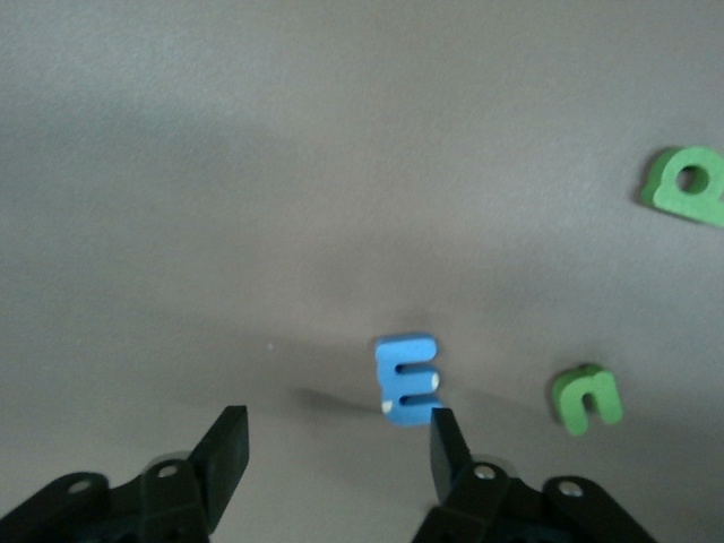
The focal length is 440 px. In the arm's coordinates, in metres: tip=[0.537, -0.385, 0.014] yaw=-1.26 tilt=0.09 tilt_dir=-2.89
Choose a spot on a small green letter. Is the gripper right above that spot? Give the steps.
Small green letter: at (594, 381)
Spot straight below the gripper: (341, 414)
Offset right in the image: about 0.103 m
Offset up in the image: about 0.015 m
Image right, in the arm's axes = (cos(yaw), sin(yaw)) = (cos(-1.26), sin(-1.26)) = (0.306, -0.952)
Image up, in the arm's axes = (-sin(yaw), cos(yaw)) = (0.952, 0.306)
Move = offset right * image right + offset up * image up = 0.103 * (0.306, -0.952) + 0.015 * (0.952, 0.306) = (0.046, -0.093) m
Goal = tip + move = (0.537, -0.385) + (0.046, -0.093) = (0.583, -0.478) m
Distance to move = sqrt(0.046^2 + (-0.093)^2) = 0.104 m
Lined up (within 0.02 m)? 0.104 >= 0.02, so no
